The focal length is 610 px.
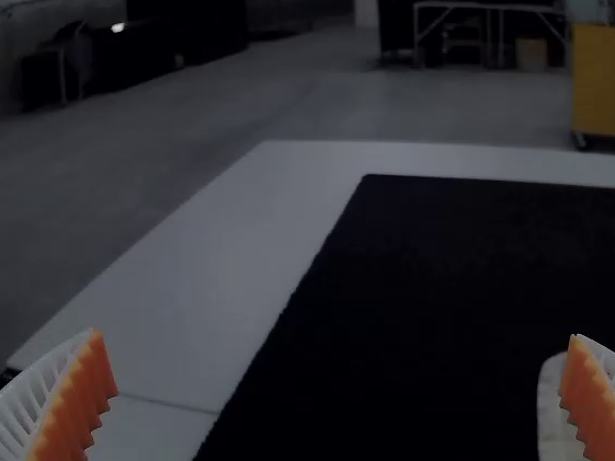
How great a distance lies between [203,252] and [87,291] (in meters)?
0.152

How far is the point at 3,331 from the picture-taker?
2.021 m

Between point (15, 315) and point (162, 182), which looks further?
point (162, 182)

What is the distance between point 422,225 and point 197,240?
27.8 cm

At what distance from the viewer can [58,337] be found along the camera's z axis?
0.547 metres

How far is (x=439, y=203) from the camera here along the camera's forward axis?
78.7 cm

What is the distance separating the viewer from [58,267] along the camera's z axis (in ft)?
8.132

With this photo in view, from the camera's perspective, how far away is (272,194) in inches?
34.54

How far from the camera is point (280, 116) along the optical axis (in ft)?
14.891

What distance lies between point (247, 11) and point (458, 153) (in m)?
6.796

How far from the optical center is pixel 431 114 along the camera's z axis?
4397mm

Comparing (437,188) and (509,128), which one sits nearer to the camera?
(437,188)

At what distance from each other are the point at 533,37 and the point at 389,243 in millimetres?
6121

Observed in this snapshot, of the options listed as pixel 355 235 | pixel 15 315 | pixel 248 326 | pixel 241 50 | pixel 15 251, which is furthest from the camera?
pixel 241 50

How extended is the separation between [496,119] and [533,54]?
233.3 centimetres

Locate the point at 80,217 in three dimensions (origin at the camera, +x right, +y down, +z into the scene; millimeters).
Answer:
(-1203, -76, 2986)

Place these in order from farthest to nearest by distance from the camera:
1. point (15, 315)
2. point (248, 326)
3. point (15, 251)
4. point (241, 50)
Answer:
point (241, 50) → point (15, 251) → point (15, 315) → point (248, 326)

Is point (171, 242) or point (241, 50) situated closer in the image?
point (171, 242)

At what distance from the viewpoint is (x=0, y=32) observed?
4.625 meters

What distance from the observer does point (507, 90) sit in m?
5.145

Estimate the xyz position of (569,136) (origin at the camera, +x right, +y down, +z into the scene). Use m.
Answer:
(1.785, -0.661, 3.779)

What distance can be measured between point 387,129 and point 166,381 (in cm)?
369.6

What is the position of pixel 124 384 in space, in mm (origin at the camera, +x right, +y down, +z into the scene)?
(-156, 129, 476)
